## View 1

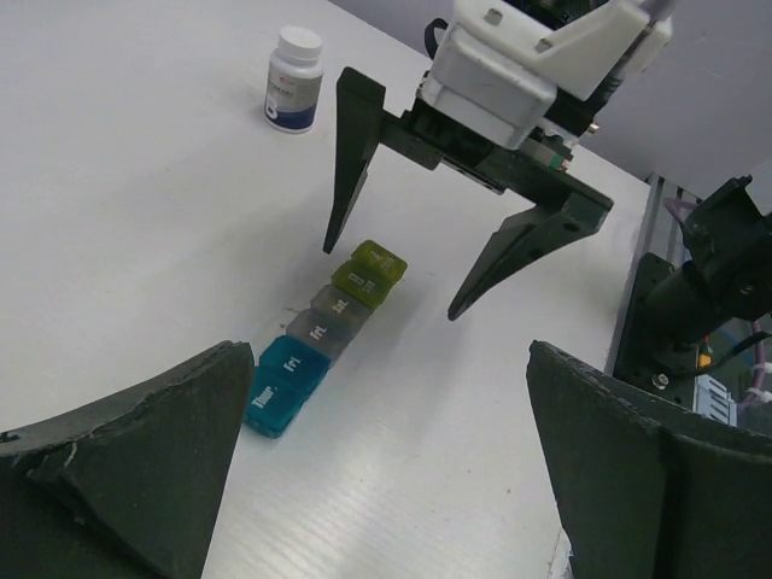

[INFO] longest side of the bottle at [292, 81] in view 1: 3.7 inches.
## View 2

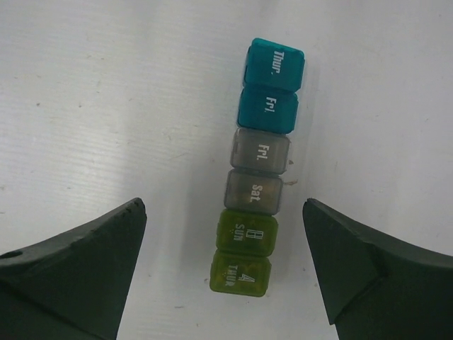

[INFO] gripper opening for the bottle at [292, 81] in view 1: 1.9 inches.
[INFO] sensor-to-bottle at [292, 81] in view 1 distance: 17.1 inches.
